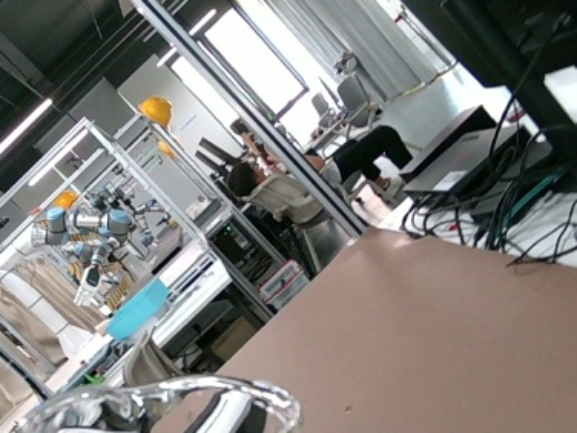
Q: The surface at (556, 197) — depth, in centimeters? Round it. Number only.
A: 92
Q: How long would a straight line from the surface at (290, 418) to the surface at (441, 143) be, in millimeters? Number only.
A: 1343
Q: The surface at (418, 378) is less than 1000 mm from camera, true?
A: yes
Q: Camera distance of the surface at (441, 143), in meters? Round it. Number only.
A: 1.40
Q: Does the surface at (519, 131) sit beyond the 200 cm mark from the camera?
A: no
